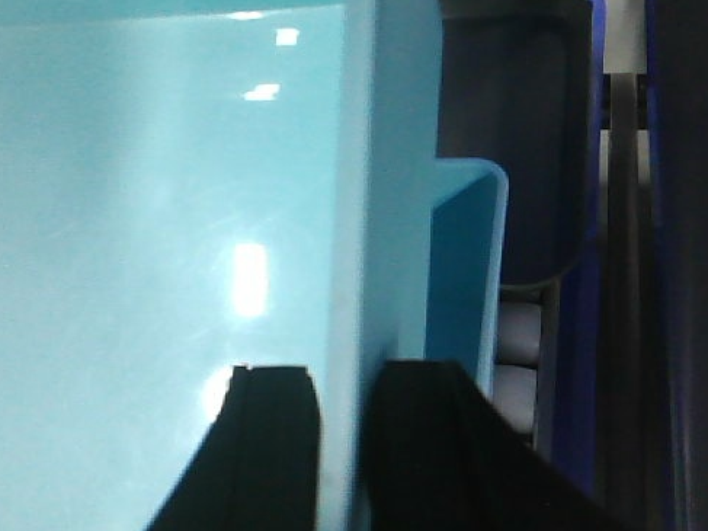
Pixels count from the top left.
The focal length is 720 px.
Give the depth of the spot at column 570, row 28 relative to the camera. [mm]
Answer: 508 mm
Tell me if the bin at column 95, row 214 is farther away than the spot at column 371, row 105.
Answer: yes
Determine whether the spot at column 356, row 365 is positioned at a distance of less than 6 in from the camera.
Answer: yes
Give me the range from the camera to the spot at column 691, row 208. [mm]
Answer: 357 mm
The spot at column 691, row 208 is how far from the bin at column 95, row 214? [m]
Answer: 0.280 m
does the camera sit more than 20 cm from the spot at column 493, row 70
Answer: yes
